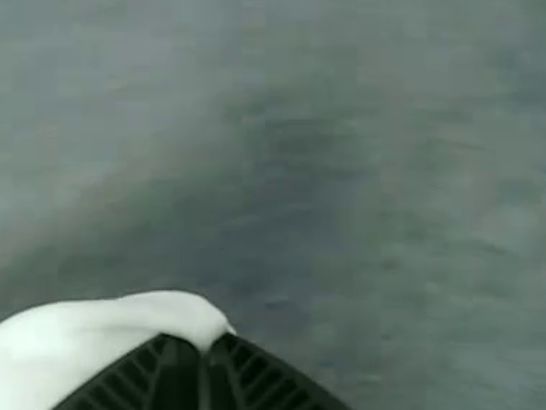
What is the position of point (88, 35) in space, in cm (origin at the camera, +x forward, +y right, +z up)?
(35.3, -10.0, 9.2)

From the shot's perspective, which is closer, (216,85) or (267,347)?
(267,347)

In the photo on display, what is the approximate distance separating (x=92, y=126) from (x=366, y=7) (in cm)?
15.3

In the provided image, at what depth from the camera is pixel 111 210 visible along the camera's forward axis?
0.315 meters

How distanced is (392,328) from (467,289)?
37mm

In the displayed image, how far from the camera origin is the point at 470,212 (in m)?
0.299

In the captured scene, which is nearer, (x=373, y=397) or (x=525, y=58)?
(x=373, y=397)

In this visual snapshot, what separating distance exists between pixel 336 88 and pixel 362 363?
5.27 inches

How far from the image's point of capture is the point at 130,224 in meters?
0.311

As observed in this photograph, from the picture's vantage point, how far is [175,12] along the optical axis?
35.3 centimetres

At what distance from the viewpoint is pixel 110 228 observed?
311 millimetres

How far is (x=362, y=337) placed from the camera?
28.3 centimetres

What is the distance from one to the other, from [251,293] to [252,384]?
180 millimetres

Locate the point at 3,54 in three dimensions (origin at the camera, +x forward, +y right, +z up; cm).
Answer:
(35.5, -14.8, 8.3)

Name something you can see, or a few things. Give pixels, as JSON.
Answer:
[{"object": "white shirt", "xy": [41, 361]}]

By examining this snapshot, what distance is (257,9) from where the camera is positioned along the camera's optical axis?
34.8 centimetres

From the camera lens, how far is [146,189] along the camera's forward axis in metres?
0.317

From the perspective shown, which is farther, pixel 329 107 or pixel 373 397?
pixel 329 107
